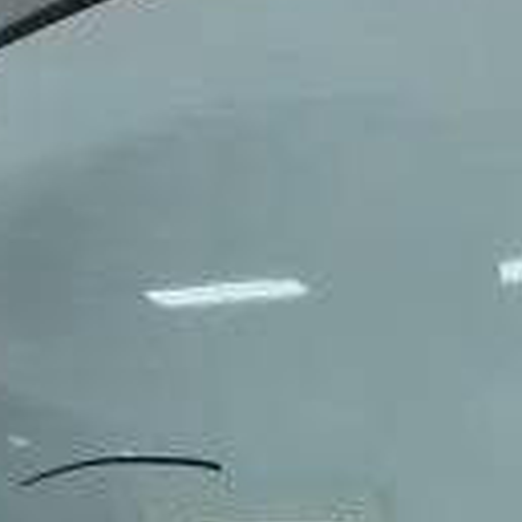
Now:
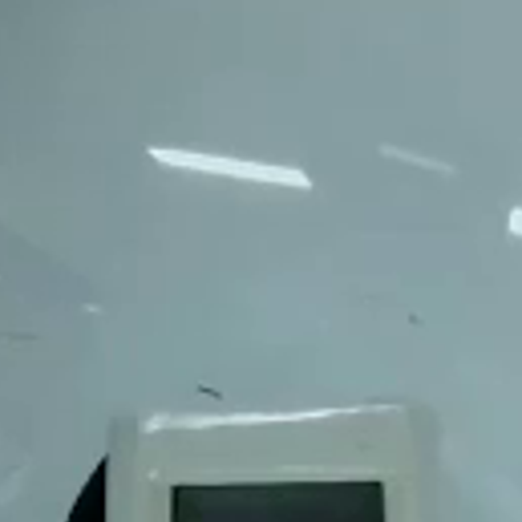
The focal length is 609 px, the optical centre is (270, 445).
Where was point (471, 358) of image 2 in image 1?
[357, 401]
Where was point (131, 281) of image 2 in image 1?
[141, 409]
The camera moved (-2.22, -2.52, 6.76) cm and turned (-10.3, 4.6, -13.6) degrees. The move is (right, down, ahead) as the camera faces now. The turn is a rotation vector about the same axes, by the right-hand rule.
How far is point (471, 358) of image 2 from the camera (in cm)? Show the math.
In image 1: (357, 401)
Lens distortion: too large to triangulate
Depth ~ 12.2 cm
